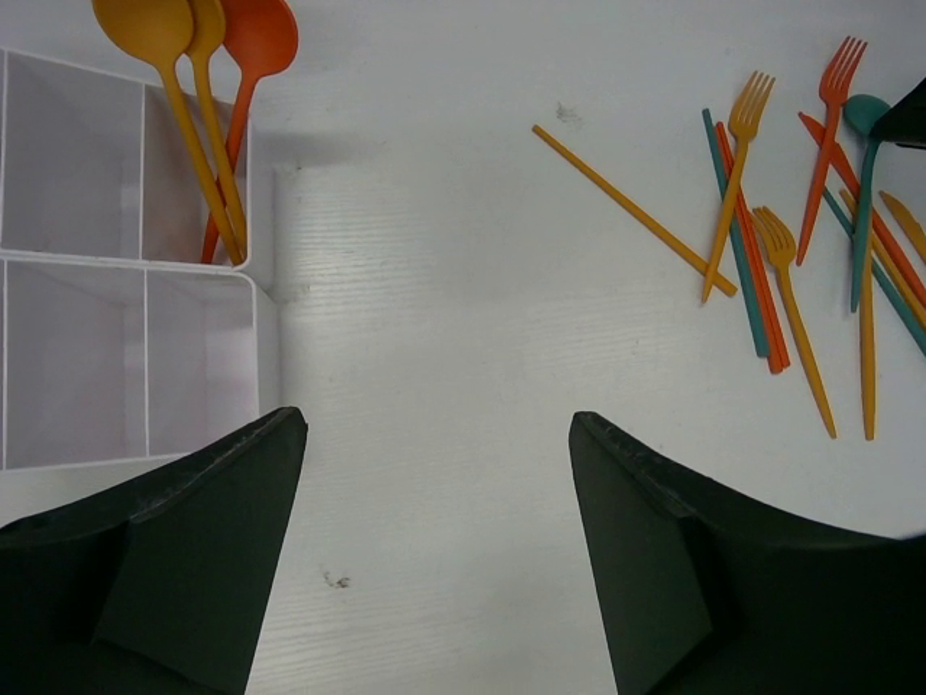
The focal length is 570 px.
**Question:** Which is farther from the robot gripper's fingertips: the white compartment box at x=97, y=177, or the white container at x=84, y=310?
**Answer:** The white compartment box

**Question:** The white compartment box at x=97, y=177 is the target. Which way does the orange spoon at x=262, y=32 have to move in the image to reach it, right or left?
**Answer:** Left

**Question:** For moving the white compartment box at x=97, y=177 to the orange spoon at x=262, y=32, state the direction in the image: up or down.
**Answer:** Up

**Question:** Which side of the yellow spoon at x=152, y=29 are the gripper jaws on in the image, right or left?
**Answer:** Right

